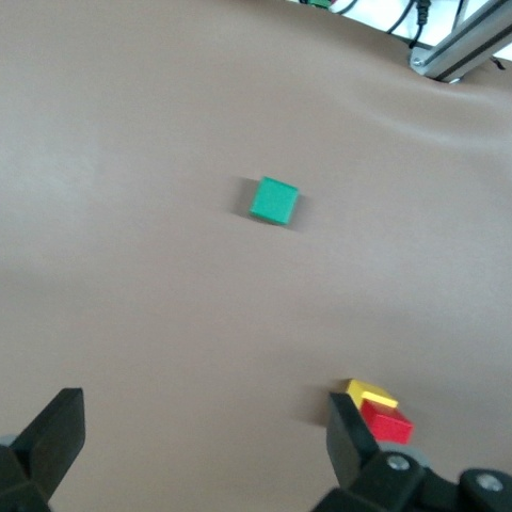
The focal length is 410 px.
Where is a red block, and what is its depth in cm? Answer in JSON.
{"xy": [386, 424], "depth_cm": 50.3}
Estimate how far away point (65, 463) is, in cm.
13.7
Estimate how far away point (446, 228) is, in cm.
58.8
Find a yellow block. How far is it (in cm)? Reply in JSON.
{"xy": [361, 389], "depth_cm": 56.4}
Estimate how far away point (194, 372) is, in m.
0.59
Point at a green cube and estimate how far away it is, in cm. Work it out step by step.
Pixel: (275, 196)
Opposite edges: (256, 195), (293, 208)
Span in the image = √((293 − 256)² + (208 − 195)²) = 39 px
Physical span ≈ 5.1 cm
Depth = focal length × physical span / span in the image = 410 × 5.1 / 39 = 53.6 cm
